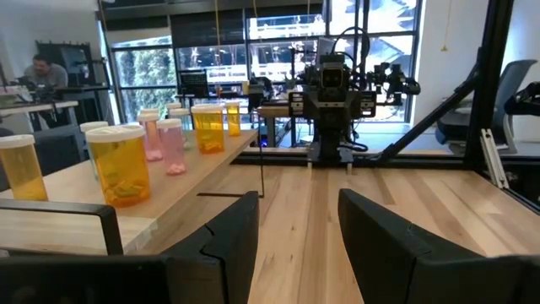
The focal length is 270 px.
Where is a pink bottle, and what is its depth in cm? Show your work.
Position in the image: (170, 126)
Opposite edges: (168, 119), (176, 174)
Span in pixels = sqrt((176 - 168)**2 + (174 - 119)**2) = 56 px
Actual span ~ 7.0 cm
Distance = focal length * actual span / span in pixels = 270 * 7.0 / 56 = 33.8 cm
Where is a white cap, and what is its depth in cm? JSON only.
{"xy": [115, 133], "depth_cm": 22.3}
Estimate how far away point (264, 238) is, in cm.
44.4
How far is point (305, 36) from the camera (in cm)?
429.9
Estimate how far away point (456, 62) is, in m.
4.150
